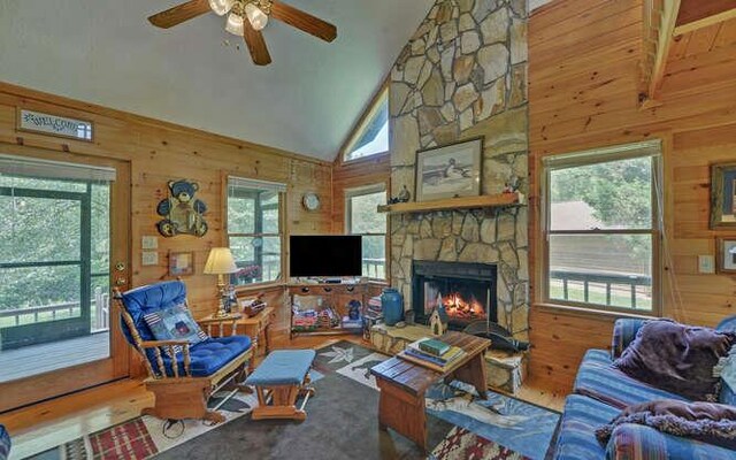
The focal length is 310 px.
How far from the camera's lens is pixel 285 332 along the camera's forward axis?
14.9 ft

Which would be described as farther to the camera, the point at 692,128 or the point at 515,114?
the point at 515,114

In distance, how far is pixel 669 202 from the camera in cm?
243

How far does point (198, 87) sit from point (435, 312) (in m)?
3.57

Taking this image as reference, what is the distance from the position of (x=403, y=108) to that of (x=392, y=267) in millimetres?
2135

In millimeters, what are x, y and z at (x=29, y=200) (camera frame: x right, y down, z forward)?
(-2944, -255, 2719)

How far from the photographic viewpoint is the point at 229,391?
283cm

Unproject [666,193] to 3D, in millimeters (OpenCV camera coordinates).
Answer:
(2327, -283, 2439)

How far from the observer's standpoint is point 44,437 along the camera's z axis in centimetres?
223

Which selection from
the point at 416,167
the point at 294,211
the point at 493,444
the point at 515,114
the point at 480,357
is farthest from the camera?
the point at 294,211

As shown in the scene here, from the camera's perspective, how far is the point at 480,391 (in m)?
2.68

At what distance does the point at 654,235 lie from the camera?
2518 mm

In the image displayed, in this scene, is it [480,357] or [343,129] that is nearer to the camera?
[480,357]

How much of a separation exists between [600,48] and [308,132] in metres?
3.44

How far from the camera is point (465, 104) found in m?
3.59

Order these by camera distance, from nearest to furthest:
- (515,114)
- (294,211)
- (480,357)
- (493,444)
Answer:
1. (493,444)
2. (480,357)
3. (515,114)
4. (294,211)

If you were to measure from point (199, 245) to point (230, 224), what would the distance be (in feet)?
1.62

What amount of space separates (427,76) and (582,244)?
8.64ft

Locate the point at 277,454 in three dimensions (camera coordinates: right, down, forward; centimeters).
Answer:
(-59, 146, 203)

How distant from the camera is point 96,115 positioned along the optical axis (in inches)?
119

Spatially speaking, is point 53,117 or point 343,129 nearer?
point 53,117

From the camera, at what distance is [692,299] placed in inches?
92.6

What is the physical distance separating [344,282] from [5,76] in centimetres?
381
